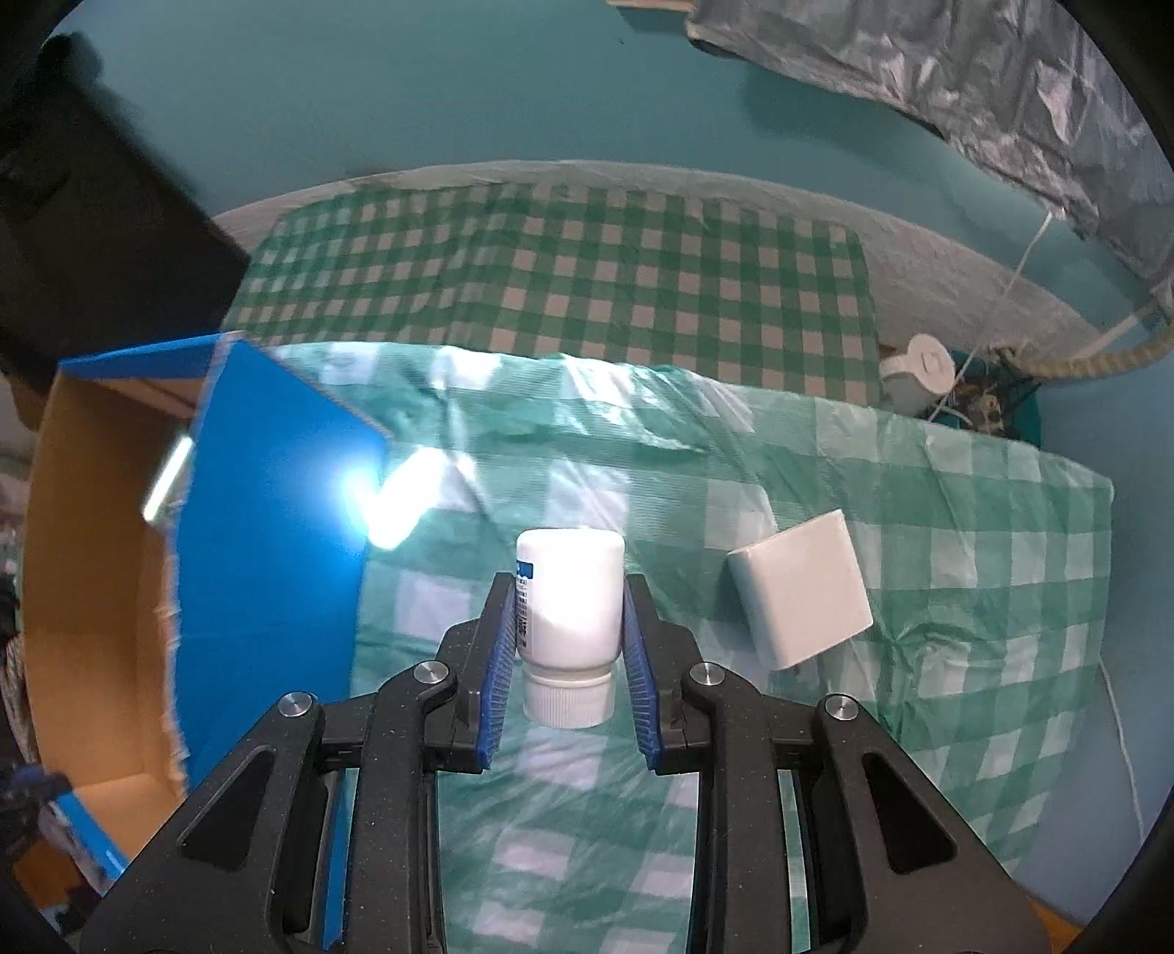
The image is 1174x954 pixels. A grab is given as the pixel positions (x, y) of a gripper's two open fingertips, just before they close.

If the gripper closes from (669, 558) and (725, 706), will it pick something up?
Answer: No

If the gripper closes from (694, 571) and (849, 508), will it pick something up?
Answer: Yes

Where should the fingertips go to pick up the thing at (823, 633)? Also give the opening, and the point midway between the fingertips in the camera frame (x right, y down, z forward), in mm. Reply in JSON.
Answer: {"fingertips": [[717, 620], [860, 558]], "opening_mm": 71, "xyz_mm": [94, 47, 166]}

